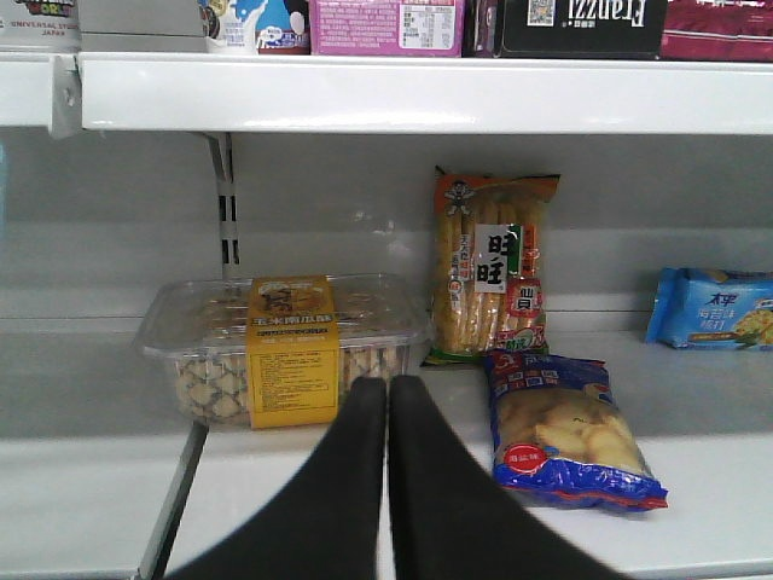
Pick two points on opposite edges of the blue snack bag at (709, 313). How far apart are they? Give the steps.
Real span ≈ 9.0 cm
Opposite edges: (709, 348), (711, 270)
Span in pixels = √((711 − 709)² + (348 − 270)²) = 78 px
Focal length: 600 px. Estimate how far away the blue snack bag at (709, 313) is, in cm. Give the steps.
Distance = focal length × real span / span in pixels = 600 × 9.0 / 78 = 69.2 cm
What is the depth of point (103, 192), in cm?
63.5
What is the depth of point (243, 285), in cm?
58.2
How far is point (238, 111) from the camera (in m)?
0.251
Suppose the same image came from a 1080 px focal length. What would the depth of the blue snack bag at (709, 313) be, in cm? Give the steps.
Distance = focal length × real span / span in pixels = 1080 × 9.0 / 78 = 124.6 cm
